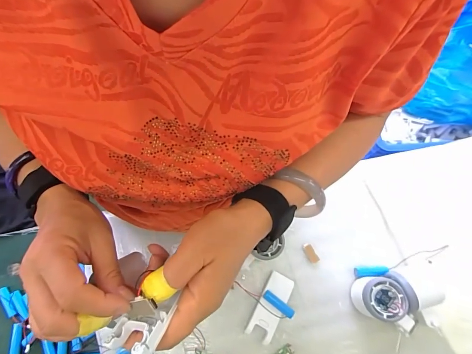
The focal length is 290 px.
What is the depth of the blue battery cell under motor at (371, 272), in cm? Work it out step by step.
Edges: (353, 272), (389, 269)
Actual size ≈ 5.7 cm
Size in the image = √((389 − 353)² + (272 − 269)²) = 36 px
Depth = focal length × actual size / size in the image = 290 × 5.7 / 36 = 45.9 cm
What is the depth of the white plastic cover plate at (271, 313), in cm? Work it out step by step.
Edges: (292, 280), (262, 343)
Actual size ≈ 10.9 cm
Size in the image = √((292 − 262)² + (343 − 280)²) = 70 px
Depth = focal length × actual size / size in the image = 290 × 10.9 / 70 = 45.2 cm
